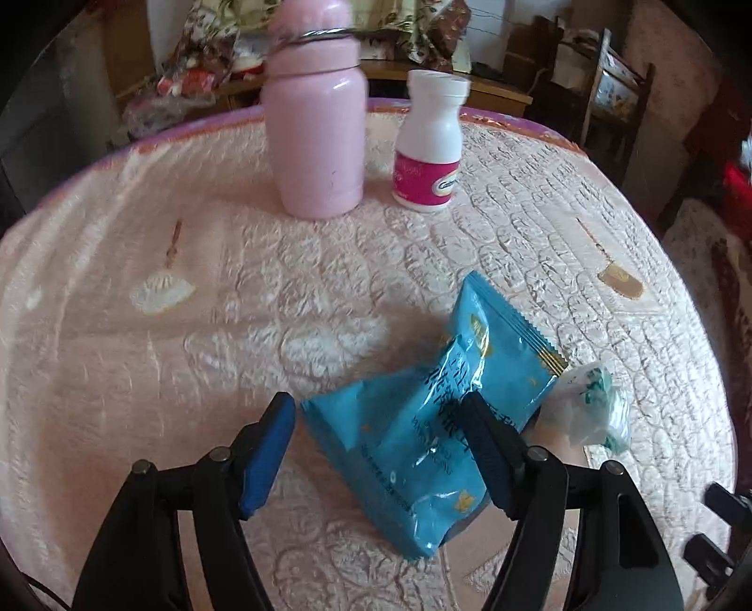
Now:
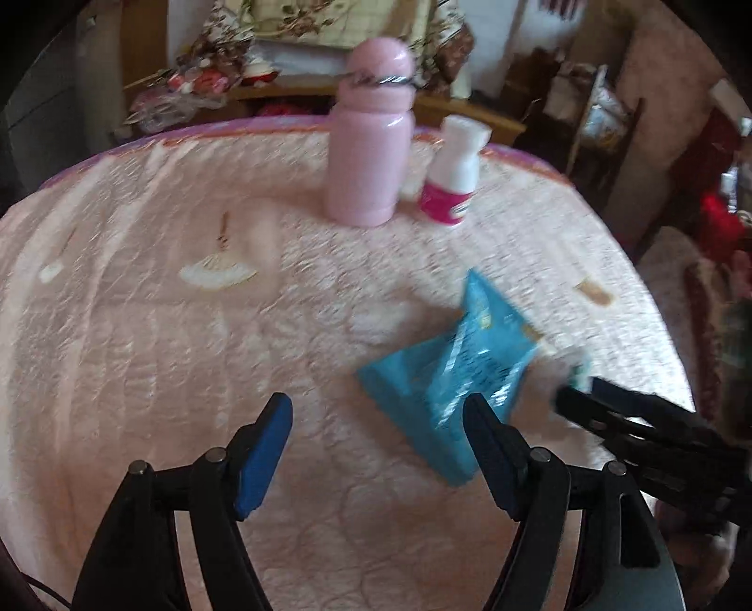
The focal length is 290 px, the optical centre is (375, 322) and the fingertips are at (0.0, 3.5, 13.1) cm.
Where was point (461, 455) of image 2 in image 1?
[418, 524]
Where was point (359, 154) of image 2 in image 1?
[301, 128]
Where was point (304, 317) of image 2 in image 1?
[229, 345]
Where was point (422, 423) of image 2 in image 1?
[371, 484]
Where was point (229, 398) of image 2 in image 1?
[165, 435]
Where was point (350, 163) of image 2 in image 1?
[293, 141]
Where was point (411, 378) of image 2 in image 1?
[363, 422]
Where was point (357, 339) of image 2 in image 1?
[295, 371]
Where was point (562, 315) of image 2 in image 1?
[582, 314]
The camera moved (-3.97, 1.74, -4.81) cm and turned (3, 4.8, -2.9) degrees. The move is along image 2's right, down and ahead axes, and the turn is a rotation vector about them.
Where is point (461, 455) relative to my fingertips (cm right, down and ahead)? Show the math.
In image 1: (418, 524)
Lens distortion: too large to triangulate
Estimated depth ≈ 13.5 cm
Right of the camera ≈ 4.5 cm
Down from the camera ≈ 6.9 cm
From the fingertips = (right, down, depth) - fingertips = (4.5, 6.9, 13.5) - (0.0, 3.5, 13.1) = (4.5, 3.4, 0.4) cm
If I closed now, would that point be between the fingertips? no
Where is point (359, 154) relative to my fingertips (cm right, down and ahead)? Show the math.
In image 1: (301, 128)
Lens distortion: too large to triangulate
Estimated depth ≈ 19.6 cm
Right of the camera ≈ -1.3 cm
Down from the camera ≈ -13.0 cm
From the fingertips = (right, down, depth) - fingertips = (-1.3, -13.0, 19.6) - (0.0, 3.5, 13.1) = (-1.3, -16.5, 6.5) cm
If I closed now, would that point be between the fingertips? no
